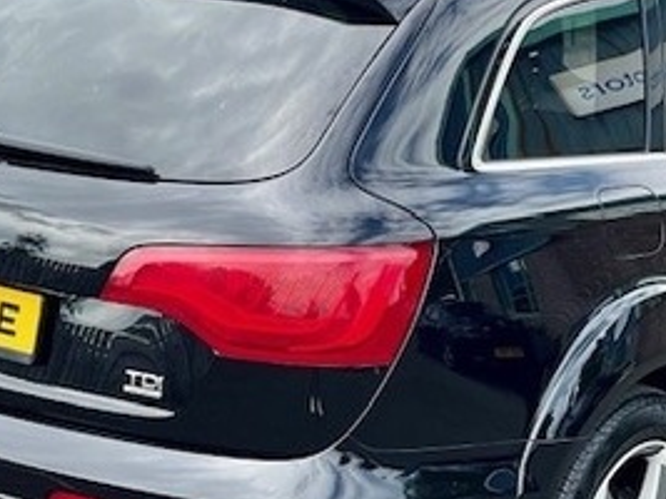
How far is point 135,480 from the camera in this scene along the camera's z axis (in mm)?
2769

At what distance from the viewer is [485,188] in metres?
3.00

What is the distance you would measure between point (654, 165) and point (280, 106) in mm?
964

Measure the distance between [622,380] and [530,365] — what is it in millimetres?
289

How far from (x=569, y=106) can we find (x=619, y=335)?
20.6 inches

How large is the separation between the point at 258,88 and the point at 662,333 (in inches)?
40.0

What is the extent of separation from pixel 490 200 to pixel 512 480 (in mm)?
537

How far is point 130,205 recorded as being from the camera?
9.34 feet

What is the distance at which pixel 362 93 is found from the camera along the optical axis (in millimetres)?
2935

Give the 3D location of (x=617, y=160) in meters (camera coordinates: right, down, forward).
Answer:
(0.62, -0.19, 3.38)

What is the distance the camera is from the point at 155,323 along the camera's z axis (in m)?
2.79

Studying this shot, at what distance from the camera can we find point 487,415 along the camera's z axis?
2918mm

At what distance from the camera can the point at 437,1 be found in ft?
10.2

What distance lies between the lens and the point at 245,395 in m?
2.74

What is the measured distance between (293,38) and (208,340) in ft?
2.17

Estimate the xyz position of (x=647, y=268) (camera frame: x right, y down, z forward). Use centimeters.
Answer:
(67, 4, 330)

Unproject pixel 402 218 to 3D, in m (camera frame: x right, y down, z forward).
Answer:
(0.13, -0.06, 2.83)

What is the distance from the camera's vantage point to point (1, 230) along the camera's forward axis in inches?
116
